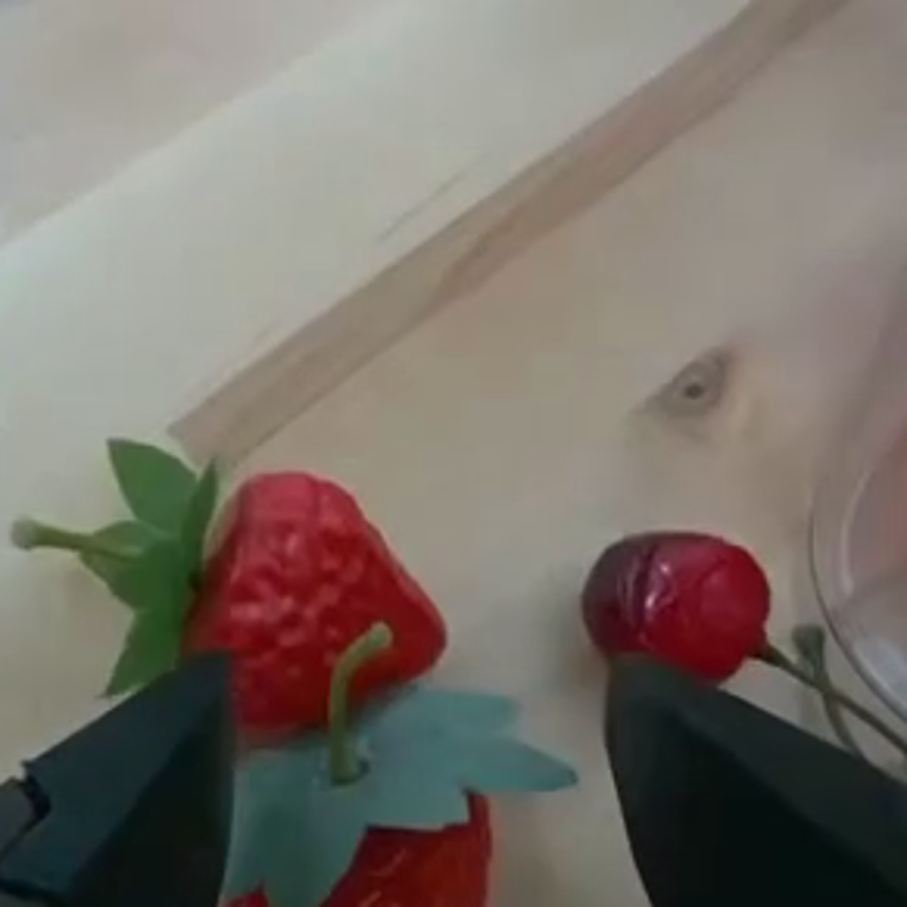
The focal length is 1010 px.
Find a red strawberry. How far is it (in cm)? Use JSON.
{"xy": [307, 584], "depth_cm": 12.1}
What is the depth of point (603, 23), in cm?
18.7
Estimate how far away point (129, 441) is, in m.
0.153
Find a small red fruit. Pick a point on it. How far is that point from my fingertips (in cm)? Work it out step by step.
Where the fingertips would meet: at (426, 694), depth ≈ 11.0 cm
Small red fruit: at (674, 599), depth ≈ 12.5 cm
Ahead = object depth - fingertip depth = 12.5 - 11.0 = 1.5 cm
Right of the fingertips ≈ 3.2 cm
Down from the fingertips ≈ -0.9 cm
Straight-line distance = √(ahead² + right² + down²) = √(1.5² + 3.2² + (-0.9)²) = 3.6 cm
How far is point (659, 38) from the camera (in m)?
0.185
